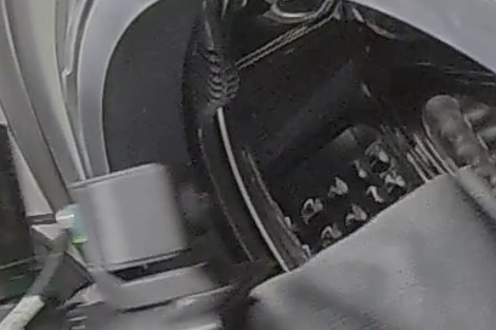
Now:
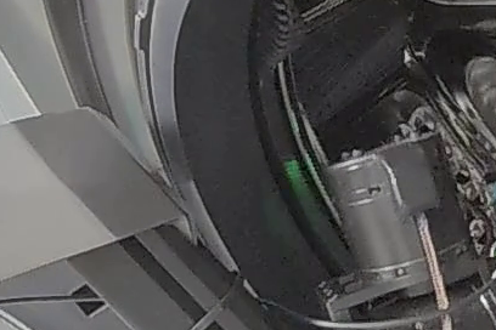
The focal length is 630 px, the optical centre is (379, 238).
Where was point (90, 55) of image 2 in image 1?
[29, 101]
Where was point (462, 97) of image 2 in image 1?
[417, 132]
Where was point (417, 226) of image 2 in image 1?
moved
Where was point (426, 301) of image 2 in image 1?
moved
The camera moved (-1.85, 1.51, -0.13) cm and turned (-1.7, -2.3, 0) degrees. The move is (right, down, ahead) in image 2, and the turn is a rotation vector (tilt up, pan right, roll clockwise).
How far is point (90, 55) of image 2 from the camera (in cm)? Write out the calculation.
Match in image 1: (29, 101)
Lens distortion: too large to triangulate
Depth ≈ 29.5 cm
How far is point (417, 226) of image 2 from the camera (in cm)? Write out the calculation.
Match in image 1: it moved, so can't triangulate
Depth ≈ 25.6 cm
